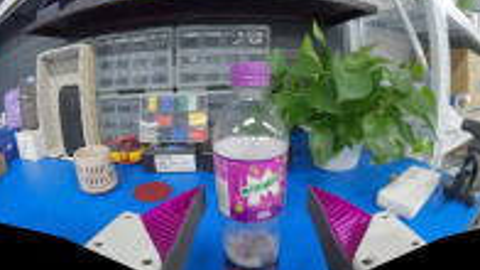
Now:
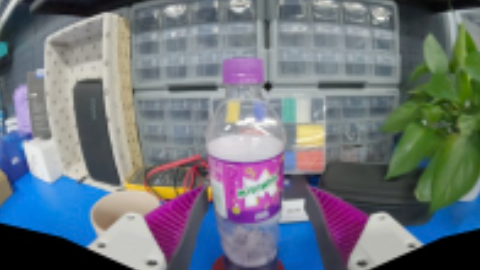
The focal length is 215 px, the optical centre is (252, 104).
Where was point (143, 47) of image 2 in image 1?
[102, 65]
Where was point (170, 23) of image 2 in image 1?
[118, 50]
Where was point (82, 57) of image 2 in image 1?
[62, 70]
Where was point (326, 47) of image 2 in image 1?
[212, 63]
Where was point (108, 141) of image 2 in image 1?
[81, 127]
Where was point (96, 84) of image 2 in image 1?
[74, 89]
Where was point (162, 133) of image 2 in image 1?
[113, 122]
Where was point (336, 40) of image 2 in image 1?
[219, 58]
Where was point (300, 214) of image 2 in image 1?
[189, 165]
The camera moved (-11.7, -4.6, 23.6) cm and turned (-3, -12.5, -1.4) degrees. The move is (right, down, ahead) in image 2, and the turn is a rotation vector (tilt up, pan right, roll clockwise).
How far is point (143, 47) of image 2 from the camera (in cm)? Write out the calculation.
Same point in image 1: (102, 65)
Lens distortion: too large to triangulate
Estimated depth ≈ 38.0 cm
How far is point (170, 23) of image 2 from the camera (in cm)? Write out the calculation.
Same point in image 1: (118, 50)
Lens distortion: too large to triangulate
Estimated depth ≈ 37.0 cm
